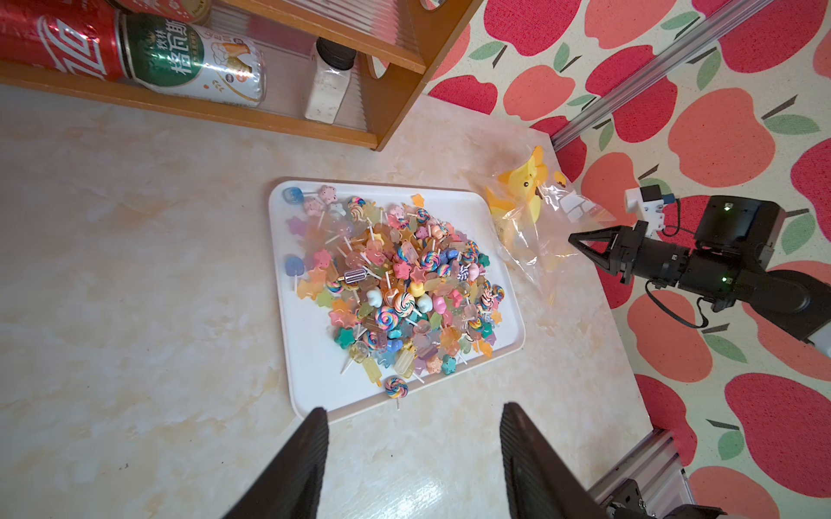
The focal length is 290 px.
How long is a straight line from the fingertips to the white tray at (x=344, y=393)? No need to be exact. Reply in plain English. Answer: Distance from the fingertips to the white tray at (x=344, y=393): 264mm.
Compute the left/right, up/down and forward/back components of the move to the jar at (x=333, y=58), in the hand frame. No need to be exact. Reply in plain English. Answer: Relative to the gripper's fingertips, the jar at (x=333, y=58) is positioned 84mm to the left, 124mm up and 314mm forward.
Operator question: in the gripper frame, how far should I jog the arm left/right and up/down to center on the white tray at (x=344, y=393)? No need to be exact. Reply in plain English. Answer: To center the white tray at (x=344, y=393) on the tool axis, the gripper moves 74mm to the left and 193mm down.
